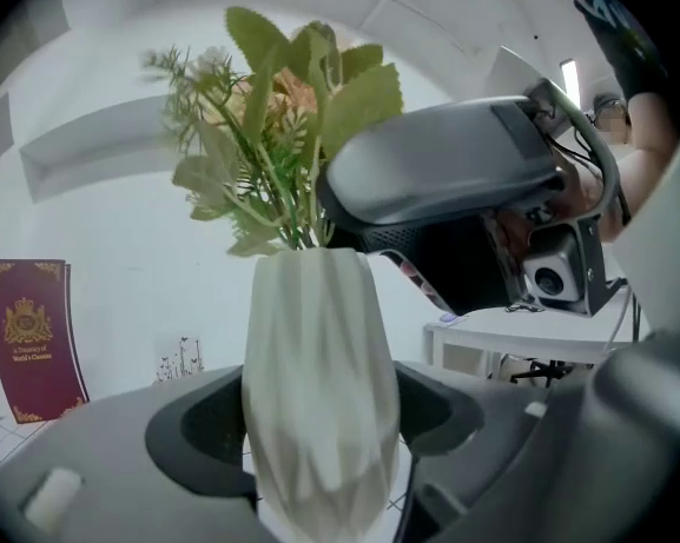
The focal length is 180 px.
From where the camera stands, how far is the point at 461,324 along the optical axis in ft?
2.175

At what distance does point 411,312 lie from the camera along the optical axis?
700 mm

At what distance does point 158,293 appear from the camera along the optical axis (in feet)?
1.013

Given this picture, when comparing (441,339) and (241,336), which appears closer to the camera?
(241,336)

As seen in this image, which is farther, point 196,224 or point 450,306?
point 196,224

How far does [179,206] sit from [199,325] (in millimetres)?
323

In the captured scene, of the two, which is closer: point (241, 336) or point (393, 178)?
point (393, 178)

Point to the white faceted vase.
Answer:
(319, 361)

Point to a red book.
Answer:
[33,336]

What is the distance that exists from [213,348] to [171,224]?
343 mm

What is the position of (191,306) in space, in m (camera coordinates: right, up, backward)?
(-0.363, -0.084, -0.347)

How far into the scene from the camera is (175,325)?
319 millimetres

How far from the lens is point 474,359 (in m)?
0.618

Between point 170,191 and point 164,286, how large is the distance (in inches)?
10.45

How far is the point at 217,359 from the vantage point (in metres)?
0.355

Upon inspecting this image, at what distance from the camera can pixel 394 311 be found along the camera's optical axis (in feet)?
2.135

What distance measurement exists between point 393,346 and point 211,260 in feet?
2.182

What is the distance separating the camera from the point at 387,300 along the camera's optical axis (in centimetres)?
64.0

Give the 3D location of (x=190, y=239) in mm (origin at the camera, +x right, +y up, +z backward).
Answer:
(-380, 87, -364)
